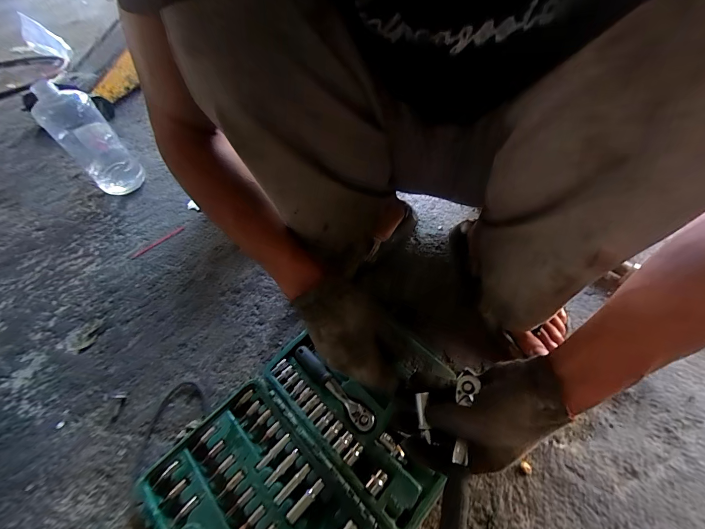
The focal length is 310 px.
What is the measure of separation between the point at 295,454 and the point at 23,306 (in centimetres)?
69.7

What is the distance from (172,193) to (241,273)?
0.32 m

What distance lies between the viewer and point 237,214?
1.118 feet

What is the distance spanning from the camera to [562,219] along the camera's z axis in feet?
0.79

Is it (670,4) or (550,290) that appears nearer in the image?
(670,4)

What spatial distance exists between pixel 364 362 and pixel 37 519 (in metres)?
0.51

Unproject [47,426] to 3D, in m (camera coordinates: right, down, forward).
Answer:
(-0.482, 0.255, 0.485)

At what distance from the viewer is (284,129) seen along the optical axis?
23.5cm

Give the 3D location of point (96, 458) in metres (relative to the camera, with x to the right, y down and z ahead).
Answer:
(-0.371, 0.281, 0.445)

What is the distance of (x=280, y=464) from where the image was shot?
392 millimetres

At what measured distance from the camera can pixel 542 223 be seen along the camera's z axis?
0.884 feet

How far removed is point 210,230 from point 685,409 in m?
0.86

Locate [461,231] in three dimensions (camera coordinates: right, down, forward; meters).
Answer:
(0.206, -0.062, 0.580)

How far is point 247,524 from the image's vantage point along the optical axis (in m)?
0.36

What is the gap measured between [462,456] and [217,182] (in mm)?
377

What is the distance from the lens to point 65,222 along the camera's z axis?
799 millimetres

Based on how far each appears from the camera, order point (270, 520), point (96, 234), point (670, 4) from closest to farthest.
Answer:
point (670, 4)
point (270, 520)
point (96, 234)

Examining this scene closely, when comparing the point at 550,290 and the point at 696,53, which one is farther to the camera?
the point at 550,290

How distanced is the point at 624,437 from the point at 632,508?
0.08 meters

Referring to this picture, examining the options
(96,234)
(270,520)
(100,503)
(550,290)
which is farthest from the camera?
(96,234)

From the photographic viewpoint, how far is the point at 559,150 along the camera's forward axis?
0.20 metres

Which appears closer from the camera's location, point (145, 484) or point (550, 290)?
point (550, 290)

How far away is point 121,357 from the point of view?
0.54 meters
